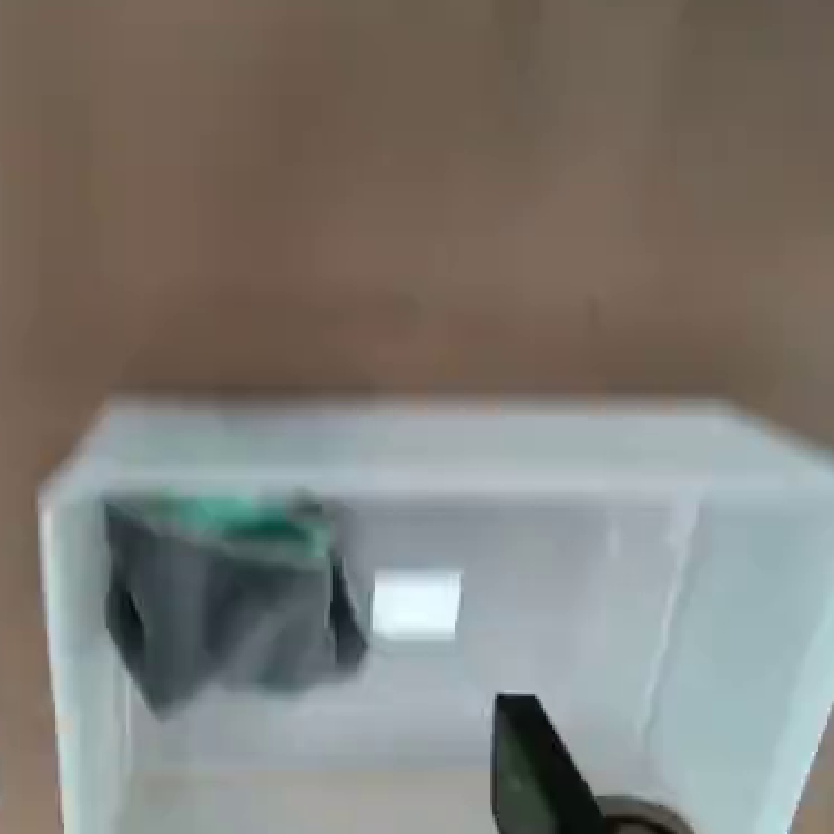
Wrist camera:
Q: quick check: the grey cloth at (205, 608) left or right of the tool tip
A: left
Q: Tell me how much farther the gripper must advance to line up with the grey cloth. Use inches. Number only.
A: 9.0
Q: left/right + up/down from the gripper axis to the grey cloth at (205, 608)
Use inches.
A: 1.3 to the left, then 2.4 down
